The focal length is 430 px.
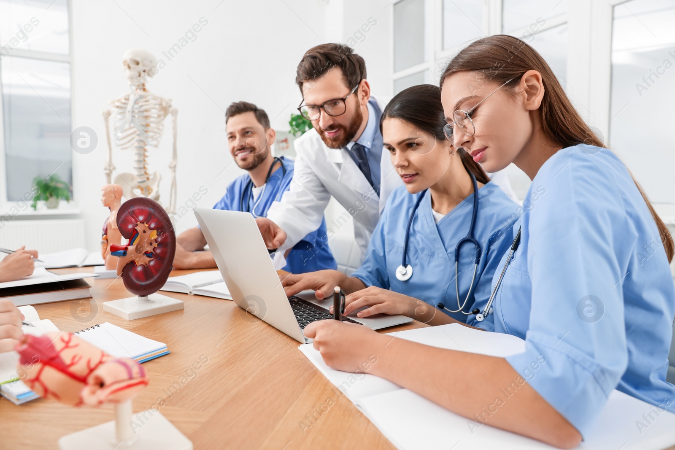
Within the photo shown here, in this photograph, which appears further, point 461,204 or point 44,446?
point 461,204

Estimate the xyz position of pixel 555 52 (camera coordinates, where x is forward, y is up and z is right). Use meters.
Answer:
(2.90, 1.17, 1.48)

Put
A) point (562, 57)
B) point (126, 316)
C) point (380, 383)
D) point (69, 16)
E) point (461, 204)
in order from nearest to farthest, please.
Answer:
point (380, 383)
point (126, 316)
point (461, 204)
point (562, 57)
point (69, 16)

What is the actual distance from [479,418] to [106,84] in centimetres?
447

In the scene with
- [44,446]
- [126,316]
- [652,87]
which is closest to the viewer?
[44,446]

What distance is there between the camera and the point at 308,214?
80.0 inches

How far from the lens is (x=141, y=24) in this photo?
13.4 ft

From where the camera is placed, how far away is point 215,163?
436cm

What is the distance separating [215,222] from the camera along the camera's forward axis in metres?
1.01

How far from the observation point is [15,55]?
386cm

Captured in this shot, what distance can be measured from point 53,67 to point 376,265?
4054mm

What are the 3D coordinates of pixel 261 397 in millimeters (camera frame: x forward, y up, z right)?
(630, -253, -112)

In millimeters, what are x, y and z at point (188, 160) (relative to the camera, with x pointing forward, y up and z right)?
(4277, 640, -1484)

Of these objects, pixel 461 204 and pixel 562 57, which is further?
pixel 562 57

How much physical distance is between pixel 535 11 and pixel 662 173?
1.45 m

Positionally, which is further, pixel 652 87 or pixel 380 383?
pixel 652 87

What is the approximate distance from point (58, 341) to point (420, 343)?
491 mm

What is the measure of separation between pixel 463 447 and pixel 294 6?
507 centimetres

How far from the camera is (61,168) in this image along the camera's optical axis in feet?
13.4

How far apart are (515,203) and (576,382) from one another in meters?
0.94

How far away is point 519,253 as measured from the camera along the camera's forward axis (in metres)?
0.82

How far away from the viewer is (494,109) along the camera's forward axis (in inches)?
30.9

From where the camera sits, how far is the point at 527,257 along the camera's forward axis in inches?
31.4
